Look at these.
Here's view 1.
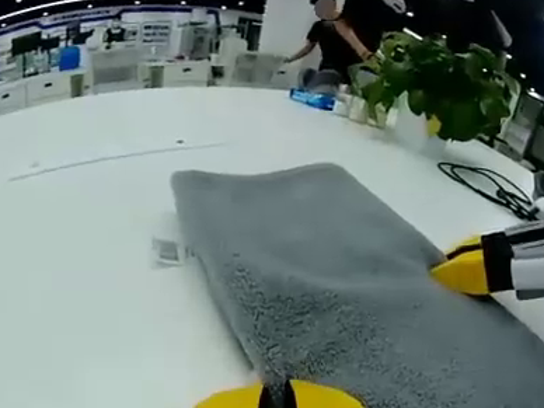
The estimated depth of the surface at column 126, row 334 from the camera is 0.130 m.
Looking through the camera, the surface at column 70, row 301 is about 0.139 m away.
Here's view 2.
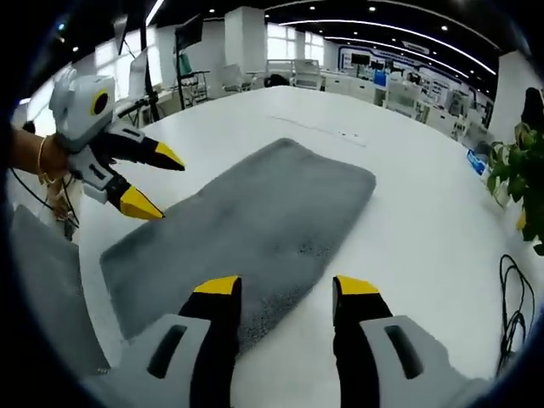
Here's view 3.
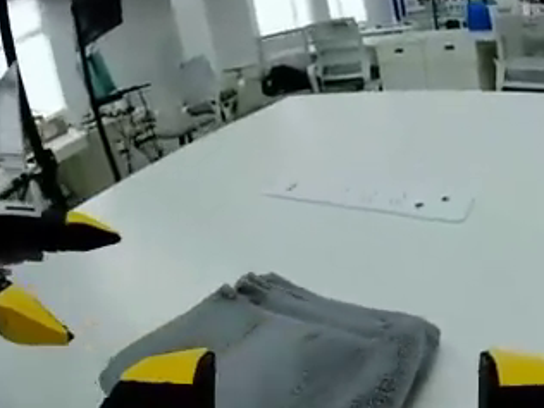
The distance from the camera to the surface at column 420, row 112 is 0.728 m.
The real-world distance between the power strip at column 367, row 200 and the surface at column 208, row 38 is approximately 4.195 m.
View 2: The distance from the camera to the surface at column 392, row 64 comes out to 3.439 m.
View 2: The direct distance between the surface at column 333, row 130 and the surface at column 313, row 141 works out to 0.089 m.
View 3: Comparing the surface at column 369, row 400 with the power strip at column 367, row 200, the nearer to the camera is the surface at column 369, row 400.
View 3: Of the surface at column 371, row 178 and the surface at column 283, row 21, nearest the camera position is the surface at column 371, row 178.
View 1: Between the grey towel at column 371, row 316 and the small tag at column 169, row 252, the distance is 0.134 m.
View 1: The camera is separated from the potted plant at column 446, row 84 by 0.503 m.
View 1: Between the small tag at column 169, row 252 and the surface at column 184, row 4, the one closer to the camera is the small tag at column 169, row 252.
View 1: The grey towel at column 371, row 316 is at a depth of 0.139 m.
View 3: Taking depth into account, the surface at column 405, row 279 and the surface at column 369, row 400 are 0.146 m apart.
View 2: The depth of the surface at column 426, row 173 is 0.295 m.
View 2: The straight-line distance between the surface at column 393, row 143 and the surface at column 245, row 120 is 0.410 m.
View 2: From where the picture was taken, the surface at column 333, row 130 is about 0.415 m away.
